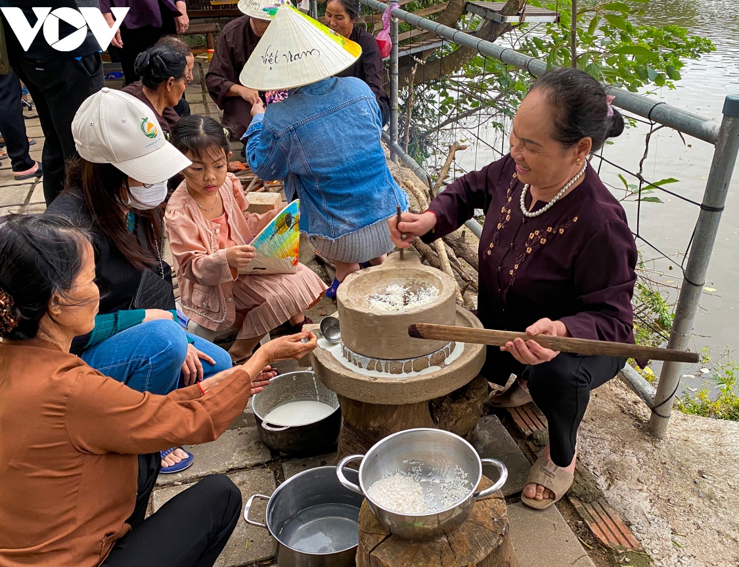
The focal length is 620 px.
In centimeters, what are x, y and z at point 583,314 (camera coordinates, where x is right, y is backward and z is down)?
(72, -209, 10)

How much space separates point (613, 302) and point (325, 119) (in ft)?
5.59

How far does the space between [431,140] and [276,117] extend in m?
2.87

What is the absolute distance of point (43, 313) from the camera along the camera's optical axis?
5.04 feet

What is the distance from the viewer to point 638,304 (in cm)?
562

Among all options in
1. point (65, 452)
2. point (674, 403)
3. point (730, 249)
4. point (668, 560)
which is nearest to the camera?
point (65, 452)

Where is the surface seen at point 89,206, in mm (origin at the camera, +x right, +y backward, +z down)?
(-1041, -2303, -286)

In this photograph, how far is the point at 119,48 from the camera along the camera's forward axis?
5.04m

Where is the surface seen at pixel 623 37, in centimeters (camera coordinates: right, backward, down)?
(157, -385, -153)

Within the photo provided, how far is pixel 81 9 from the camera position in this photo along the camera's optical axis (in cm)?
347

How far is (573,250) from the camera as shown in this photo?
216 cm

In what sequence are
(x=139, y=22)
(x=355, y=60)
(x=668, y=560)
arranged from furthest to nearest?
(x=139, y=22) → (x=355, y=60) → (x=668, y=560)

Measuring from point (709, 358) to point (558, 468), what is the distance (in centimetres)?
330

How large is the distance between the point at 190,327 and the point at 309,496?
1.32 m

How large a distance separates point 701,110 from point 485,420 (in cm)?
671

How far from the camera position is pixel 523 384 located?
2846 millimetres

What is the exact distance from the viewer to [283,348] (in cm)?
211

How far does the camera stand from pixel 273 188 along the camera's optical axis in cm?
523

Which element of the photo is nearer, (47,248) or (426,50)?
(47,248)

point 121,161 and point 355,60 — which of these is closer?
point 121,161

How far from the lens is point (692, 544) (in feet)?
7.11

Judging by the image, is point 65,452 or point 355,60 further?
point 355,60

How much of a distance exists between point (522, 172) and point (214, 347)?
4.90 feet
